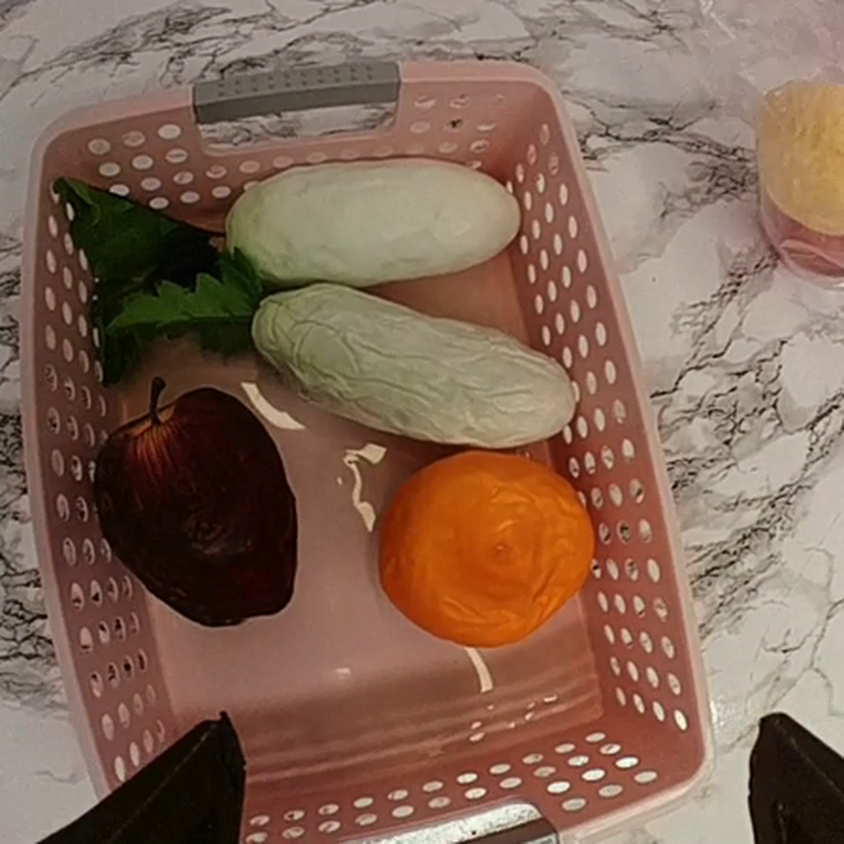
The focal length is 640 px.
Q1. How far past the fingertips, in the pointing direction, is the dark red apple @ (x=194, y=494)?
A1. 9.9 cm

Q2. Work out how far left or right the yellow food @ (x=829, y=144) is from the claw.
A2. right: 14.8 cm

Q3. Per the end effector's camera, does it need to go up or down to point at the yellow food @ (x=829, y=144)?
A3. up

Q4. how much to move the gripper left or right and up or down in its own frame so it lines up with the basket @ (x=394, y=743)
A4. left: 4.2 cm, down: 14.1 cm

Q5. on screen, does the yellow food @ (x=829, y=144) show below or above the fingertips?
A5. above

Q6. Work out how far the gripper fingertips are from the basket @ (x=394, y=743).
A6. 18.4 cm

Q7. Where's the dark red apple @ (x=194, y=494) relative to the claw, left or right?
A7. left

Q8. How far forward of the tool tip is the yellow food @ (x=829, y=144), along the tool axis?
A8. 20.2 cm

